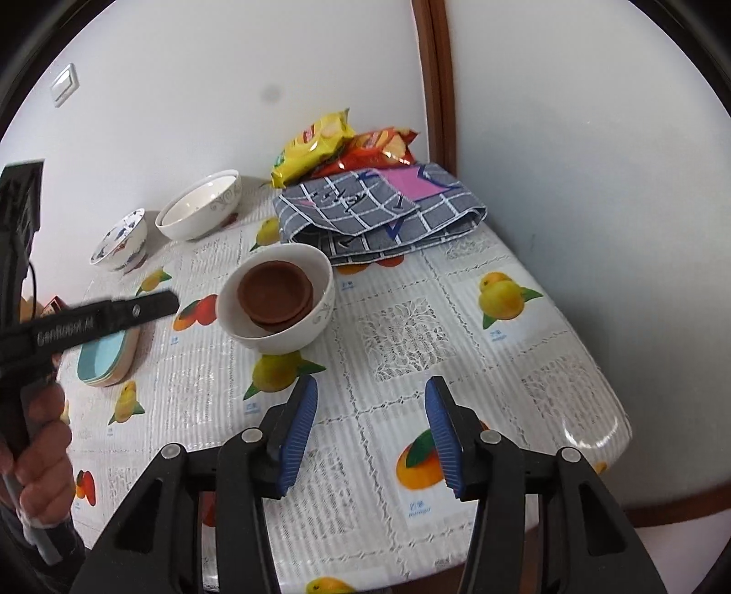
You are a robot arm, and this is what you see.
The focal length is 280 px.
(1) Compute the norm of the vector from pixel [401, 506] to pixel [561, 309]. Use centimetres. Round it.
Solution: The Euclidean distance from pixel [401, 506] to pixel [561, 309] measures 40 centimetres.
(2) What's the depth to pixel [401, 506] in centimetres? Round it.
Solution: The depth of pixel [401, 506] is 18 centimetres.
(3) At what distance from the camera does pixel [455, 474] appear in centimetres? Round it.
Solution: Along the camera's viewing axis, pixel [455, 474] is 7 centimetres out.
